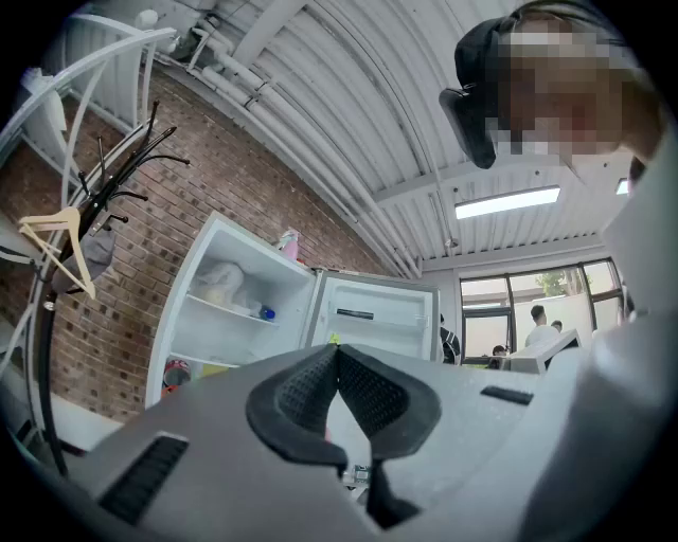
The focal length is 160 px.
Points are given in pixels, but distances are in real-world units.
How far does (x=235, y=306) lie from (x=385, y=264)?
2456mm

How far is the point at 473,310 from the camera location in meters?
2.35

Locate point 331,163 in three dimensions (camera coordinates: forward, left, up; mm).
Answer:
(1334, 72, 1014)

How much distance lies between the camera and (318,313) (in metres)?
0.59

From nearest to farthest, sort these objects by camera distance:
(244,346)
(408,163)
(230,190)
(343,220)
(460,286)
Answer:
(244,346) < (230,190) < (408,163) < (343,220) < (460,286)

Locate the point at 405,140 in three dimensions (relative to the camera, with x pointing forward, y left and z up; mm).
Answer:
(1212, -634, 1258)

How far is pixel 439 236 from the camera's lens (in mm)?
2328

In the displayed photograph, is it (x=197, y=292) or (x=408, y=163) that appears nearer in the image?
(x=197, y=292)

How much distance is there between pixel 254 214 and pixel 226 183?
0.973ft

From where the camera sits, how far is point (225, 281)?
2.005 feet

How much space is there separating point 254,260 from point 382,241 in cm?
183.2

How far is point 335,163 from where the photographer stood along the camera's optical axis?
3.945ft

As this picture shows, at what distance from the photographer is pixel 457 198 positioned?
158.2cm

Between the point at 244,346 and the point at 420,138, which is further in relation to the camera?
the point at 420,138

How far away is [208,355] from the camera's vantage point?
0.63 m

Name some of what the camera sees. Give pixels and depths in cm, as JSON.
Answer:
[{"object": "white fridge", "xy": [228, 318], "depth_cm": 74.6}, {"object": "white bag", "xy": [224, 284], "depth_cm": 61.2}]

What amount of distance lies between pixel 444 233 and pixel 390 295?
231.2cm

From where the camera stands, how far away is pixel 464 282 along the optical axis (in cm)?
267.3
